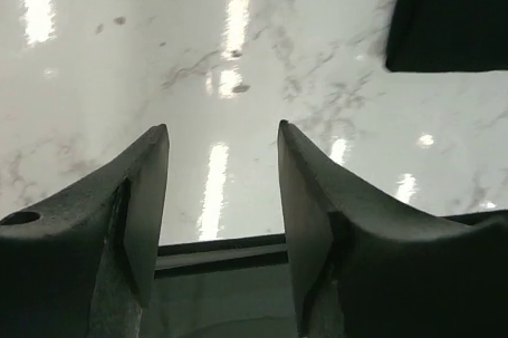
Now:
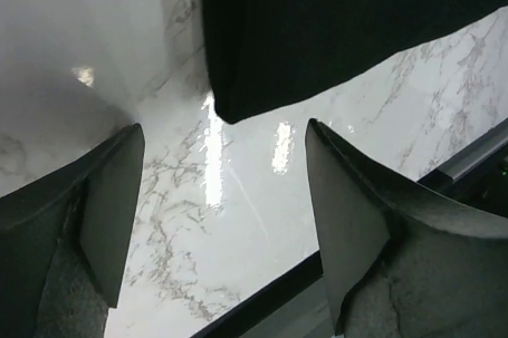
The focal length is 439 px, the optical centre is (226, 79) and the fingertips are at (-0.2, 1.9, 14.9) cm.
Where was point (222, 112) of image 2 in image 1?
[388, 66]
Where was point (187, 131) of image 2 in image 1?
[364, 73]
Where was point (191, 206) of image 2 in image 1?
[349, 125]
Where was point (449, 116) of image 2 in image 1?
out of view
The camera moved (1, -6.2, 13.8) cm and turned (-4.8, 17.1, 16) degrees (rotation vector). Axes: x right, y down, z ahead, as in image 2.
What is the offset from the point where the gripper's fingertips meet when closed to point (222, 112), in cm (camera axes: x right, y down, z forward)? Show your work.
In image 1: (388, 66)
Lens distortion: small
With the camera's turn undone = (388, 66) rotated by (4.8, -17.1, -16) degrees = (238, 7)
Shift in y = 7 - 112 = -105 px
Pixels from centre = 7 - 79 = -72 px
Depth = (focal length * move down - pixels from centre * move ahead) / shift = (439 * (-6.2) - (-72) * 13.8) / (-105) = (-2721.8 - (-993.6)) / (-105) = -1728.2 / (-105) = 16.5 cm
Right of the camera = (x - centre x) * depth / focal length = (222 - 226) * 16.5 / 439 = -0.2 cm
Down from the camera = (y - centre y) * depth / focal length = (112 - 79) * 16.5 / 439 = 1.2 cm
From the fingertips = (right, down, depth) - fingertips = (-0.2, 1.2, 16.5) - (-0.2, 1.9, 14.9) = (0.0, -0.7, 1.6) cm
Would the fingertips close on that exact spot? maybe
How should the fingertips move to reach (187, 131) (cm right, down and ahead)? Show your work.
In image 1: (364, 73)
Lens distortion: small
With the camera's turn undone = (364, 73) rotated by (4.8, -17.1, -16) degrees = (219, 19)
Shift in y = 19 - 131 = -112 px
Pixels from centre = 19 - 79 = -60 px
Depth = (focal length * move down - pixels from centre * move ahead) / shift = (439 * (-6.2) - (-60) * 13.8) / (-112) = (-2721.8 - (-828)) / (-112) = -1893.8 / (-112) = 16.9 cm
Right of the camera = (x - centre x) * depth / focal length = (187 - 226) * 16.9 / 439 = -1.5 cm
Down from the camera = (y - centre y) * depth / focal length = (131 - 79) * 16.9 / 439 = 2.0 cm
From the fingertips = (right, down, depth) - fingertips = (-1.5, 2.0, 16.9) - (-0.2, 1.9, 14.9) = (-1.3, 0.1, 2.0) cm
Would the fingertips close on that exact spot? maybe
